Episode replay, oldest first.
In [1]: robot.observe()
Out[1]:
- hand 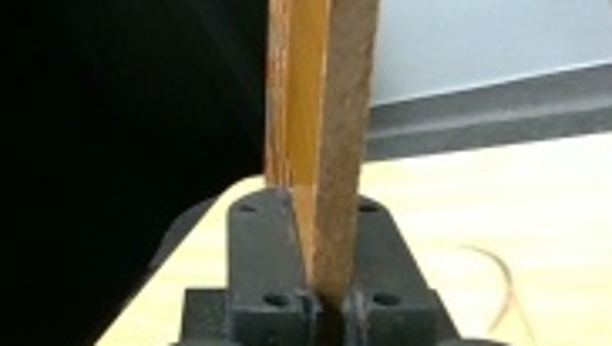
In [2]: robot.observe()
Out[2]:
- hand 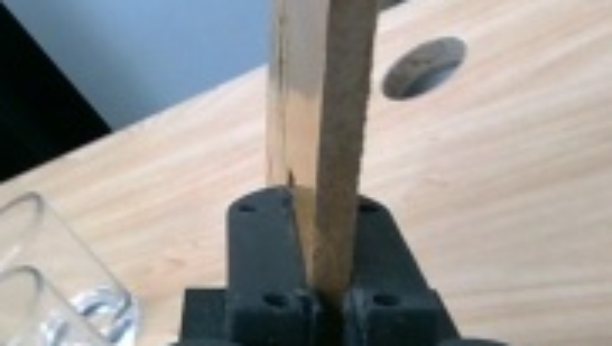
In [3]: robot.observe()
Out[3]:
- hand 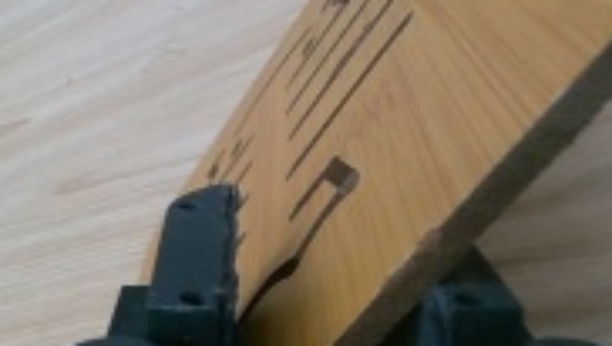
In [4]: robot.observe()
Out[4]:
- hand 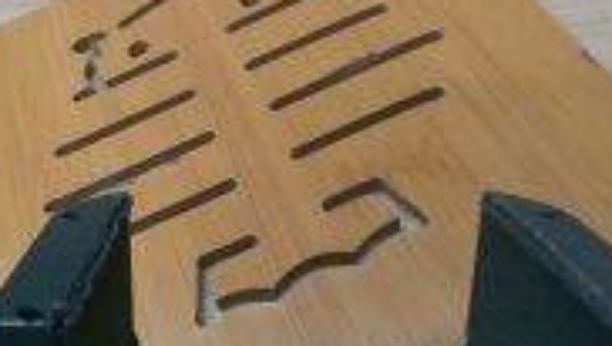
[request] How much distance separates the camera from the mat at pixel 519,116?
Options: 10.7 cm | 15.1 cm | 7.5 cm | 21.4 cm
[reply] 15.1 cm
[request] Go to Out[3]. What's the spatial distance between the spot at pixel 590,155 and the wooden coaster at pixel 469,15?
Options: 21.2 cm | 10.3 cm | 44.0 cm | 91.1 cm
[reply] 10.3 cm
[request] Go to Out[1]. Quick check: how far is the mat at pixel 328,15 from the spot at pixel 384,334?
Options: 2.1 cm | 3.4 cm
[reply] 3.4 cm
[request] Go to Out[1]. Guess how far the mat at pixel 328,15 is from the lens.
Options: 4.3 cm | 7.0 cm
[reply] 7.0 cm
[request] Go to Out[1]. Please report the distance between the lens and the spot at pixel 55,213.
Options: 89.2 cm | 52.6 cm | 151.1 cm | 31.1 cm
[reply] 151.1 cm
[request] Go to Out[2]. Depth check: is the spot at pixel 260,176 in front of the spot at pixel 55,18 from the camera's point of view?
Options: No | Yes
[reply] Yes
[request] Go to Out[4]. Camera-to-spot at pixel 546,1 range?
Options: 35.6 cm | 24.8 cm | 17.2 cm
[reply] 17.2 cm
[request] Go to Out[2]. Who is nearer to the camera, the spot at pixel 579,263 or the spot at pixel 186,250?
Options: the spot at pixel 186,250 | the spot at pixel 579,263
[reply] the spot at pixel 579,263
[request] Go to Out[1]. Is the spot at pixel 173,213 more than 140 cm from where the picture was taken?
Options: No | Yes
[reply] Yes
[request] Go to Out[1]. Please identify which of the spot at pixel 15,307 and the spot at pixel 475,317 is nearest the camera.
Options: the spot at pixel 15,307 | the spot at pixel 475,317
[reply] the spot at pixel 475,317
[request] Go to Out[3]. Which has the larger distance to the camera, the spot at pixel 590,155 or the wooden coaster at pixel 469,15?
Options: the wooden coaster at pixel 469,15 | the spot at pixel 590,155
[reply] the spot at pixel 590,155
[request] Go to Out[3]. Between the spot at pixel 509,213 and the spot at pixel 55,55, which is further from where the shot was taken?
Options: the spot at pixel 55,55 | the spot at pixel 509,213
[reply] the spot at pixel 55,55
